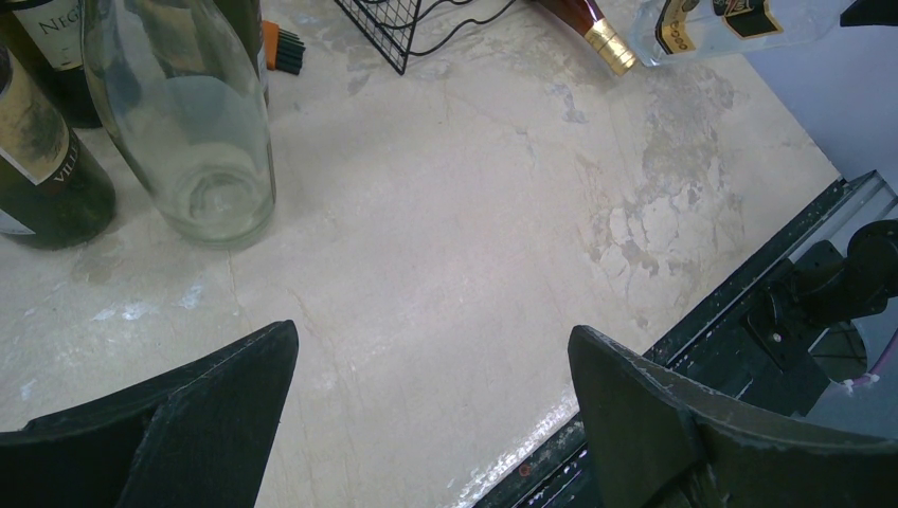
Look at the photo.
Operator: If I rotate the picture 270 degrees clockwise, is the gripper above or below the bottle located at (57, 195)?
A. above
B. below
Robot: A.
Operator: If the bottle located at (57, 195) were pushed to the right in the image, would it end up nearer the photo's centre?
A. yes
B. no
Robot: A.
